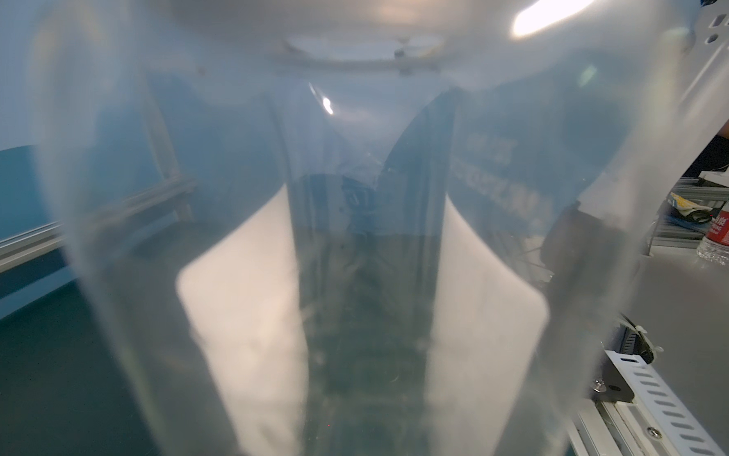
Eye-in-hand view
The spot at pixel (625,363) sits 31 cm from the camera.
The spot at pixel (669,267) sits 49 cm from the camera.
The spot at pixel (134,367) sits 29 cm from the camera.
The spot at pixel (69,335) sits 33 cm from the camera.
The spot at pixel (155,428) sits 24 cm from the camera.
